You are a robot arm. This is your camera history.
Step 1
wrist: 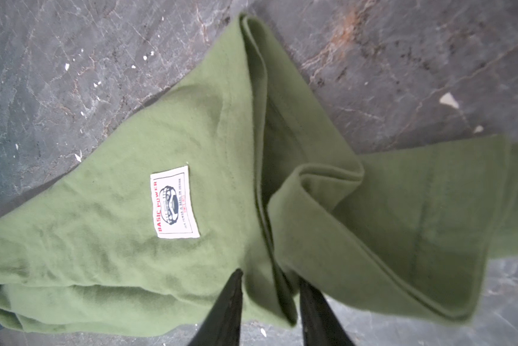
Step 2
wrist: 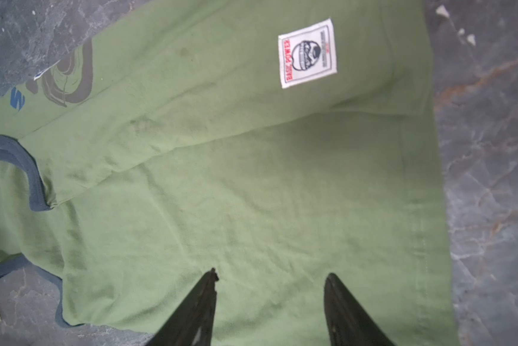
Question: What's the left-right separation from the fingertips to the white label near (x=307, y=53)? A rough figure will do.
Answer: right: 0.03 m

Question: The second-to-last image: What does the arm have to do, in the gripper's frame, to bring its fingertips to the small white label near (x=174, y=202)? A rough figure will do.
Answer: left: 0.07 m; up: 0.01 m; forward: 0.05 m

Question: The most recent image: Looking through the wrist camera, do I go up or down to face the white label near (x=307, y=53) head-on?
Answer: up

